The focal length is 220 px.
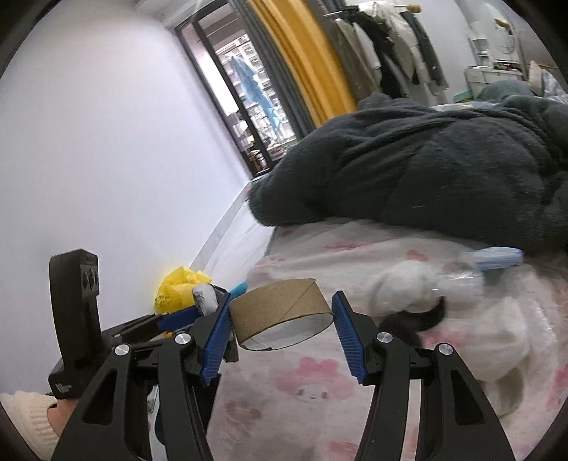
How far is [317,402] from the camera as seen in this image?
149 millimetres

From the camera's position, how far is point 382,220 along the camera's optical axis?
32.1 cm

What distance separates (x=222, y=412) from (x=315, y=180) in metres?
0.353

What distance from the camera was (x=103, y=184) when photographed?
81.4 cm

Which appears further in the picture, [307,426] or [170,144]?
[170,144]

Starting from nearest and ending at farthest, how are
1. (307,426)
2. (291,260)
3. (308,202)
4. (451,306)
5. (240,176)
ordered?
(307,426) < (451,306) < (291,260) < (308,202) < (240,176)

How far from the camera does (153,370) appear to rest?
0.060 meters

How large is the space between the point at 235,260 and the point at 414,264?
122.3 centimetres

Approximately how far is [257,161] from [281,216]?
2.261 metres

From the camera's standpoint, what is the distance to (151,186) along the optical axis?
113.4cm

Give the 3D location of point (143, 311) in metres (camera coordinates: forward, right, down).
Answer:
(0.909, -0.719, 0.371)

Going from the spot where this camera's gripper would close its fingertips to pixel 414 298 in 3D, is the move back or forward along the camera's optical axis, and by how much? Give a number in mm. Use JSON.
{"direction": "forward", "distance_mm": 28}

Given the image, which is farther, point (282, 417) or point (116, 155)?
point (116, 155)

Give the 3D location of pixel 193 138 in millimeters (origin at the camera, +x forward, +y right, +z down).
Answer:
(1587, -758, -852)

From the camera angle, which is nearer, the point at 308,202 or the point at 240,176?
the point at 308,202

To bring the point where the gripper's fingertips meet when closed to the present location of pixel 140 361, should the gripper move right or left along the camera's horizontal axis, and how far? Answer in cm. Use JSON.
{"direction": "left", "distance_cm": 5.7}

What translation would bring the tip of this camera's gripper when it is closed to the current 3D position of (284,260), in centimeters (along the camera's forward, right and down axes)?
(21.4, 0.0, -0.3)

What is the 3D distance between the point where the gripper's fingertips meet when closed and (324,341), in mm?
106

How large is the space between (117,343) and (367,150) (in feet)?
1.278

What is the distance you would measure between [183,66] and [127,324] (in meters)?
2.448

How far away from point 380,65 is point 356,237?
162.2cm

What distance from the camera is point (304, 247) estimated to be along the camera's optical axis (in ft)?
1.149

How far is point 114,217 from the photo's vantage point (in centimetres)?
86.2

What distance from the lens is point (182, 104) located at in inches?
58.93

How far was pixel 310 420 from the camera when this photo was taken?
13.7cm

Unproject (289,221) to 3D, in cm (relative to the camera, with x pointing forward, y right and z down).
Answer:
(41.0, 1.2, -3.3)

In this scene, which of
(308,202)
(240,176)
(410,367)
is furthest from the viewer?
(240,176)
